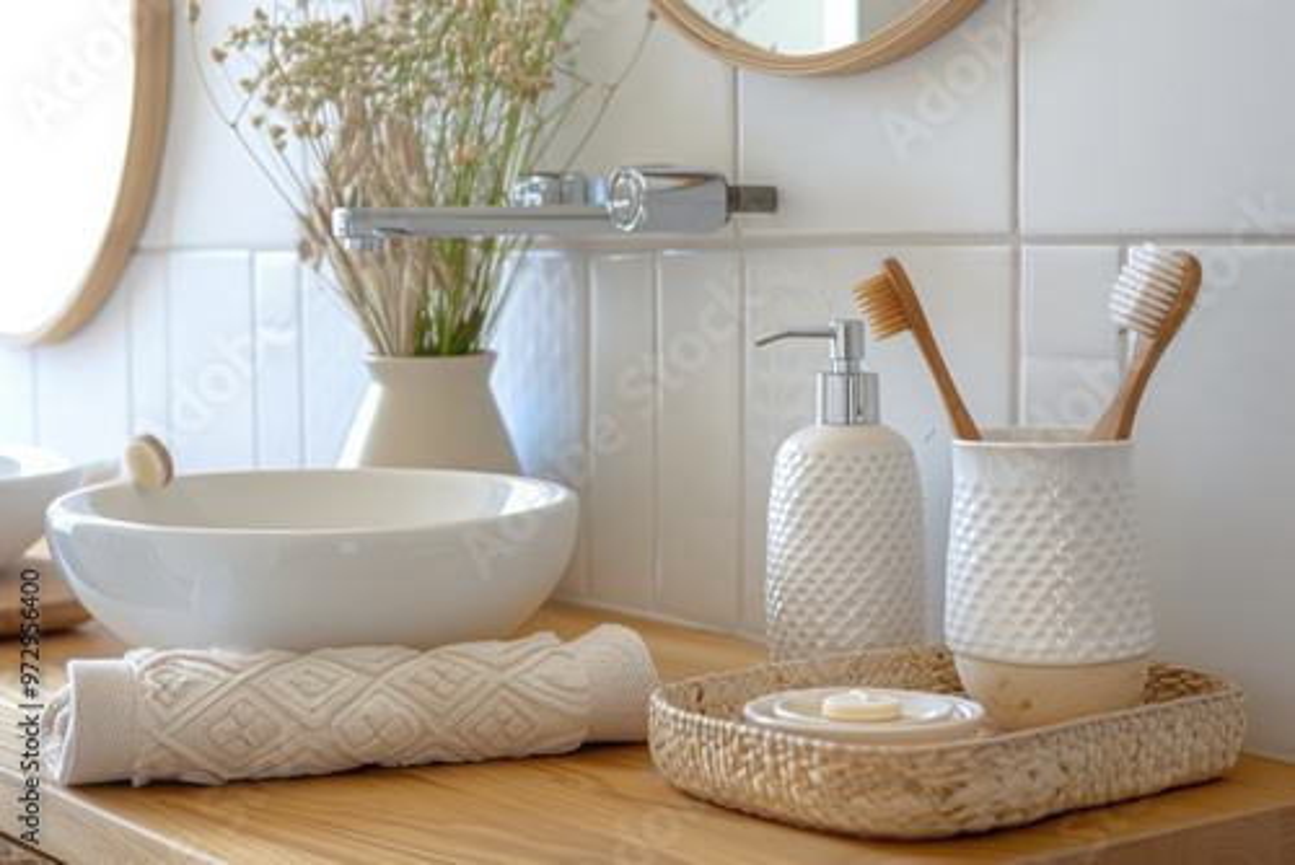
(1) Regardless of distance from the camera, is the white rolled towel seen at (343, 708) or the white soap dish bigger? Answer in JSON.
Solution: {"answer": "white rolled towel"}
(2) Does the white soap dispenser fit in 0.04 m of space side to side? Answer in JSON.
Solution: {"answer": false}
(3) Among the woven rattan tray and the white soap dispenser, which one is larger lengthwise? Answer in JSON.
Solution: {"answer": "woven rattan tray"}
(4) camera to the woven rattan tray distance pls
Answer in m. No need to be exact. Answer in JSON.
Solution: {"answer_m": 1.2}
